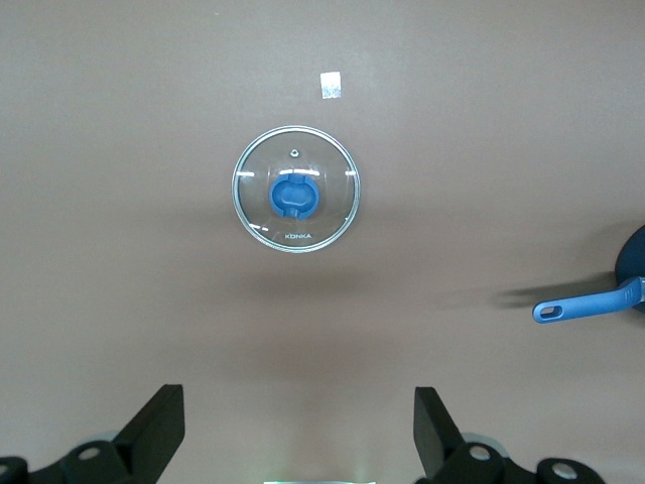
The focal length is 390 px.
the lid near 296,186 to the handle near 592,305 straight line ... 15 inches.
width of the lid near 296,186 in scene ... 7 inches.
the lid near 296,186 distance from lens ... 18 inches.
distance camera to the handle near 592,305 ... 19 inches.
